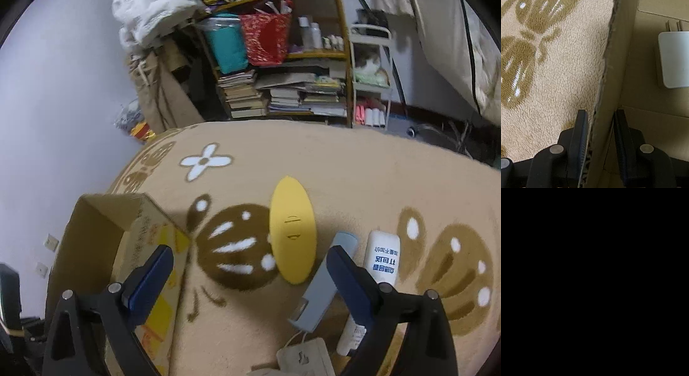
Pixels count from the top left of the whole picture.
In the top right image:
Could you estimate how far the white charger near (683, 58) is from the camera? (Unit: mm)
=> I'd estimate 139 millimeters.
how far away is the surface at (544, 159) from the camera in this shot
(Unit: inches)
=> It's roughly 2.9 inches from the lens.
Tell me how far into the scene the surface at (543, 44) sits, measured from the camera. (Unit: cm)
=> Roughly 21.1 centimeters.
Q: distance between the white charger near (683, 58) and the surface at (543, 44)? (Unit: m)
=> It's about 0.163 meters.
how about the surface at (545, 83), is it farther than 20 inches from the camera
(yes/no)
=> no
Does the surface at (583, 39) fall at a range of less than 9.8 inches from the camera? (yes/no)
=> yes
